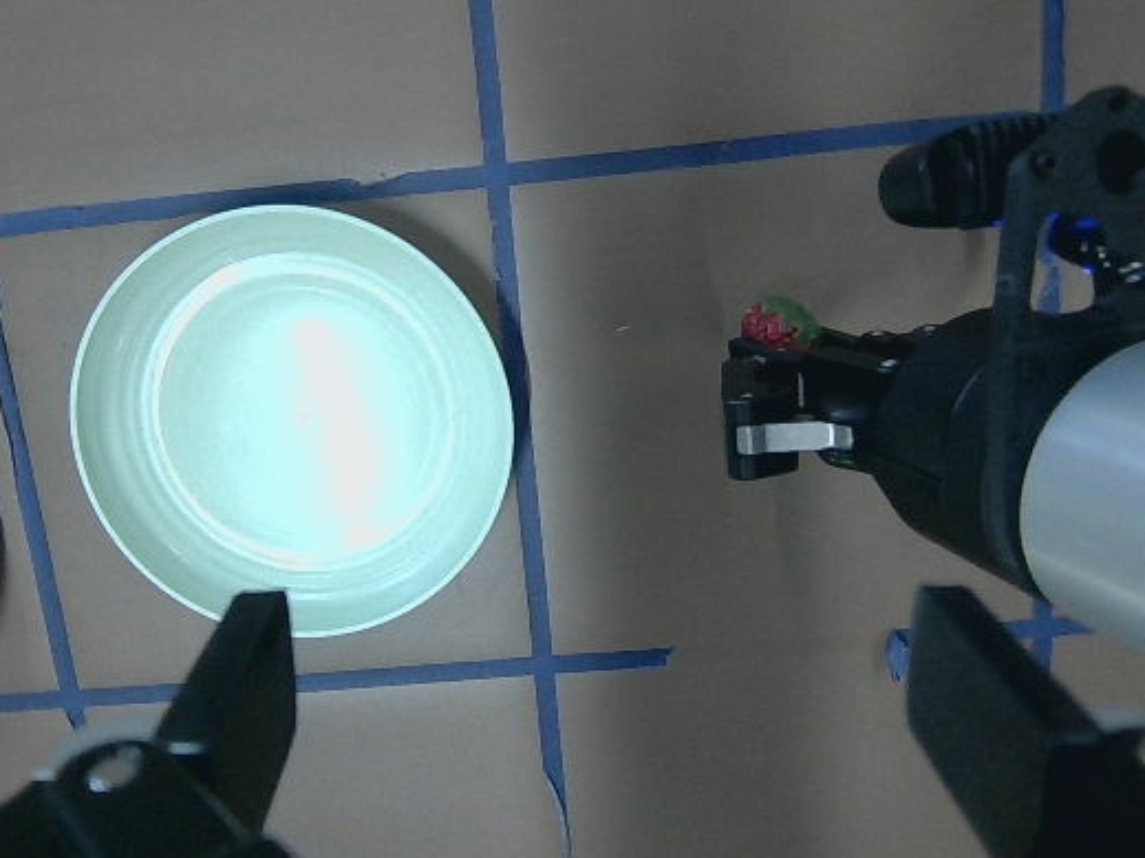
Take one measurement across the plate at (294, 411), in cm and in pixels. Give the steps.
True size ~ 19.5 cm
Opposite edges: (73, 371), (511, 465)
Size in the image = sqrt((511 - 73)**2 + (465 - 371)**2) = 448 px
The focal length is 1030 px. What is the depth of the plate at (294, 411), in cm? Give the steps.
Distance from the camera = focal length * true size / size in the image = 1030 * 19.5 / 448 = 44.8 cm
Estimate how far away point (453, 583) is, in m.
0.492
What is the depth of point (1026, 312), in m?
0.242
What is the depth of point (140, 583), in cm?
49.7
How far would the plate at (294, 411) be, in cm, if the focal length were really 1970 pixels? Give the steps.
Distance from the camera = focal length * true size / size in the image = 1970 * 19.5 / 448 = 85.7 cm
